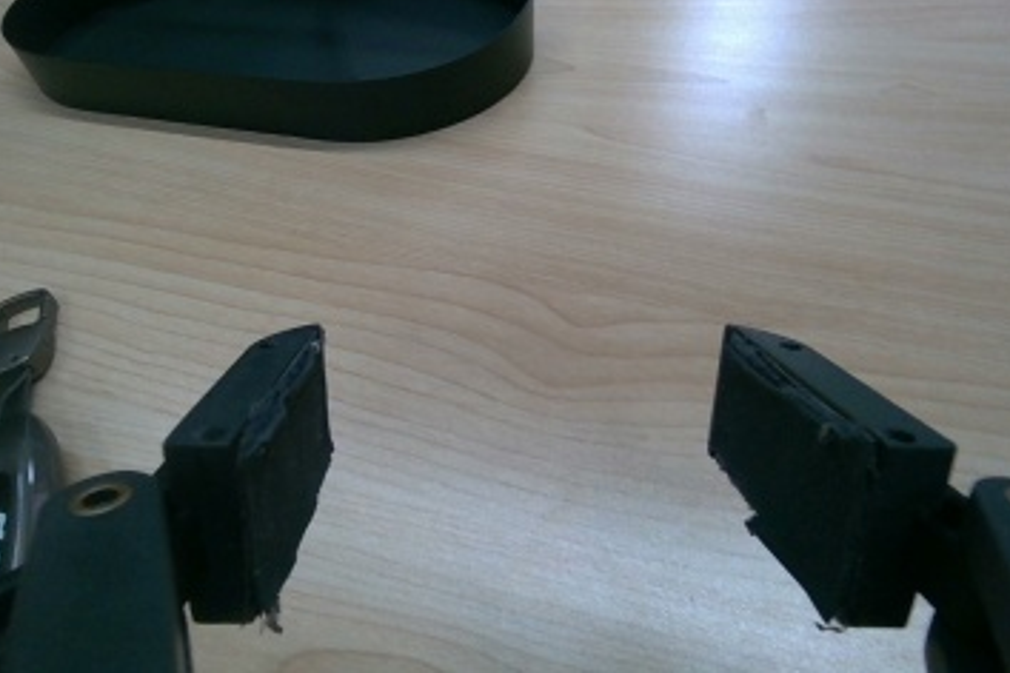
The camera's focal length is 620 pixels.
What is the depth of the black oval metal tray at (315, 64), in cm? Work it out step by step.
Actual span ~ 25.8 cm
Opposite edges: (24, 64), (529, 64)
Span in pixels = 529 - 24 = 505 px
Depth = focal length * actual span / span in pixels = 620 * 25.8 / 505 = 31.7 cm
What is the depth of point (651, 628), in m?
0.15
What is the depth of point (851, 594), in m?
0.07
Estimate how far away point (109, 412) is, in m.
0.20
